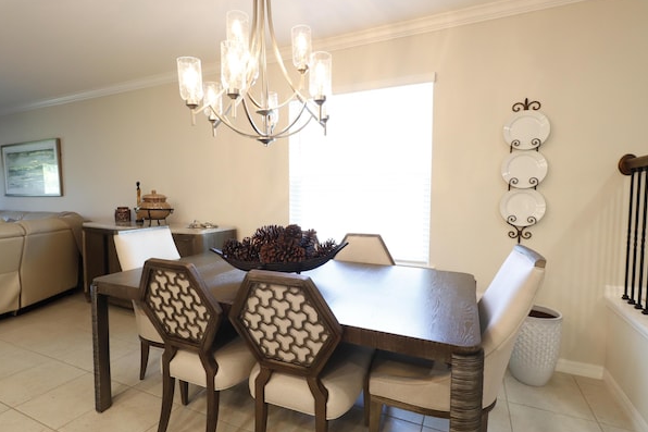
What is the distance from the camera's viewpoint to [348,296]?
5.09 ft

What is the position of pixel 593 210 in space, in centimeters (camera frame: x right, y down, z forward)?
(181, -4, 223)

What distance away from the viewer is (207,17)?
2483mm

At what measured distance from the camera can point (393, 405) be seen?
1364 mm

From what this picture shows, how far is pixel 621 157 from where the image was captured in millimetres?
2153

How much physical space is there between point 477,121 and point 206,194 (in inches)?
109

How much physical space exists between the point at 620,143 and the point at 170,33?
3.42 meters

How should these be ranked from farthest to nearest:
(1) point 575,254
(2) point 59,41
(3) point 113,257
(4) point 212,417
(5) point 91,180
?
(5) point 91,180
(3) point 113,257
(2) point 59,41
(1) point 575,254
(4) point 212,417

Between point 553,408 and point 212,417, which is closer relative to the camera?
point 212,417

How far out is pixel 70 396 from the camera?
202 centimetres

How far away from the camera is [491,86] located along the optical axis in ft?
7.97

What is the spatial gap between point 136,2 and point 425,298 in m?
2.67

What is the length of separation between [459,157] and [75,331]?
12.0 ft

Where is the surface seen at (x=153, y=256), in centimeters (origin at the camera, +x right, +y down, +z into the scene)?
(-118, 28, 225)

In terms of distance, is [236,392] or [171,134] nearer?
[236,392]

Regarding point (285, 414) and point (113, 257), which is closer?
point (285, 414)

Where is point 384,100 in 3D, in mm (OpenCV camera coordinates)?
(508, -973, 2776)

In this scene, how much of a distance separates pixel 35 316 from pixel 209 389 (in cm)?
303

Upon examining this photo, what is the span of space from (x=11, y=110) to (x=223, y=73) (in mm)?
5742

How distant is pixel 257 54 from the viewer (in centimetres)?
174

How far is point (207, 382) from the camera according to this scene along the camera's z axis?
1494mm

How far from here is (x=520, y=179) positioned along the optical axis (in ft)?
7.74

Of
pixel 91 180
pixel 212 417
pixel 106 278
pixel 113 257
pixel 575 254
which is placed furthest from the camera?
pixel 91 180
